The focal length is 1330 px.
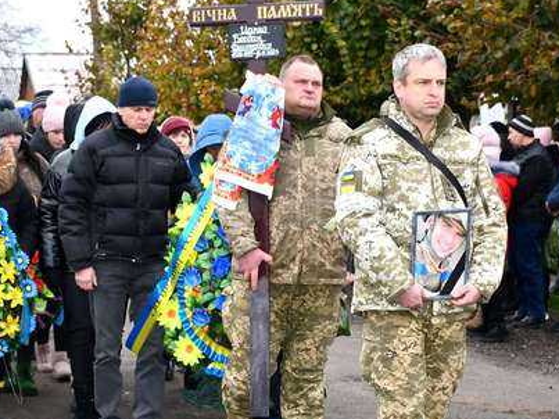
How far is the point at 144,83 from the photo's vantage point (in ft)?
24.9

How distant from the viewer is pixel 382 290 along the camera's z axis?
5.40 m

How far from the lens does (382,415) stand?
18.2ft

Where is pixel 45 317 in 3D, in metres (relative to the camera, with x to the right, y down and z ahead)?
(-1.61, 0.74, 9.08)

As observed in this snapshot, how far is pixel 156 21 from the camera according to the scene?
23980 mm

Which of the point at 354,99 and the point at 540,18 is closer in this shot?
the point at 540,18

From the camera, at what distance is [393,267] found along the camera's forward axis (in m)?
5.35

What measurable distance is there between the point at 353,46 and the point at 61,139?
8304 millimetres

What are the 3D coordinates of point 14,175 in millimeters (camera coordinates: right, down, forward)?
(-1667, -214, 8298)

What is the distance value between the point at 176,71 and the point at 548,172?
34.3ft

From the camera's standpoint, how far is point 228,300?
23.4 feet

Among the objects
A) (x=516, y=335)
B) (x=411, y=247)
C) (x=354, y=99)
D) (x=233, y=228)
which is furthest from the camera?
(x=354, y=99)

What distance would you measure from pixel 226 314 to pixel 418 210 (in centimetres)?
181

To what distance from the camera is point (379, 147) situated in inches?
218

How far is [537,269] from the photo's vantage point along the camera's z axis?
12.7m

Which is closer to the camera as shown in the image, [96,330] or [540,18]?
[96,330]

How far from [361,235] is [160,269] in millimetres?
2448

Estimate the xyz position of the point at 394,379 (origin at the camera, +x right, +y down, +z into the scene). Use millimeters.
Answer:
(475, 702, 5487)

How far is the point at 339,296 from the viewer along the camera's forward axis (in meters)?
7.02

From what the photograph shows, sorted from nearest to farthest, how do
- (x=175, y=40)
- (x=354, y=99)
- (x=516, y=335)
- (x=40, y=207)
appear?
(x=40, y=207)
(x=516, y=335)
(x=354, y=99)
(x=175, y=40)

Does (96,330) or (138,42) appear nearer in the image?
(96,330)

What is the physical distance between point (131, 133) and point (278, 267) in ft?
4.48

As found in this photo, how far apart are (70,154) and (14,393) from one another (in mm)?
1858
